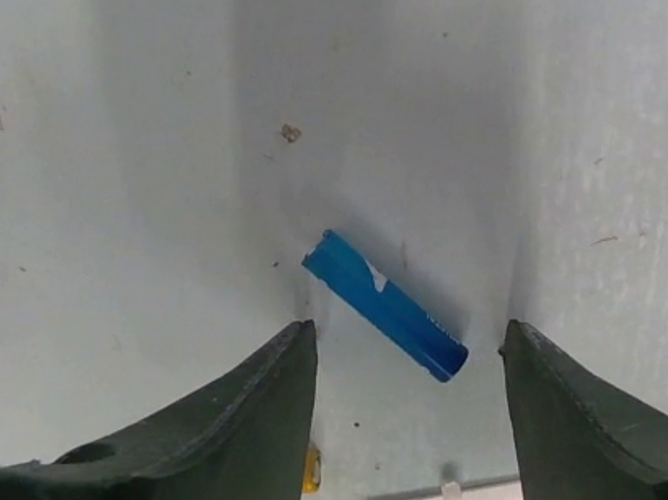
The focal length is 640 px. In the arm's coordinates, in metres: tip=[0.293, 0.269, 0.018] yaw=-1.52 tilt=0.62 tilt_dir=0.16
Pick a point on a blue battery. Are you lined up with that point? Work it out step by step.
Blue battery: pixel (336, 264)
Spot straight below the gripper: (409, 336)
Offset right in the image ≈ -0.016 m
Offset up in the image ≈ 0.018 m
Image right, in the arm's axes = (cos(yaw), sin(yaw)) = (cos(-1.52), sin(-1.52)) = (0.051, -0.999)
Image up, in the arm's axes = (-sin(yaw), cos(yaw)) = (0.999, 0.051)
Move = offset right × image right + offset up × image up = -0.016 × (0.051, -0.999) + 0.018 × (0.999, 0.051) = (0.017, 0.017) m
Target = tip + move = (0.293, 0.269) + (0.017, 0.017) = (0.310, 0.286) m
Distance to move = √(0.017² + 0.017²) = 0.024 m
Lined up (within 0.02 m)? 0.024 ≥ 0.02, so no
